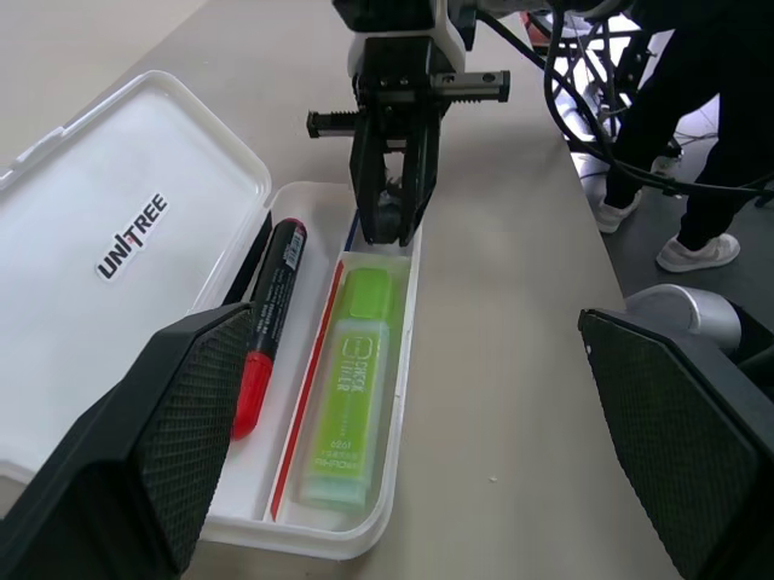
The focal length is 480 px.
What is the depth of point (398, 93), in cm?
22.9
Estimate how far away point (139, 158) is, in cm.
21.7
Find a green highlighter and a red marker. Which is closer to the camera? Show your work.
Green highlighter: at (336, 476), depth: about 16.8 cm
Red marker: at (272, 293), depth: about 21.8 cm
Depths: 16.8 < 21.8
Answer: green highlighter
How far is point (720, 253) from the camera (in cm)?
134.2
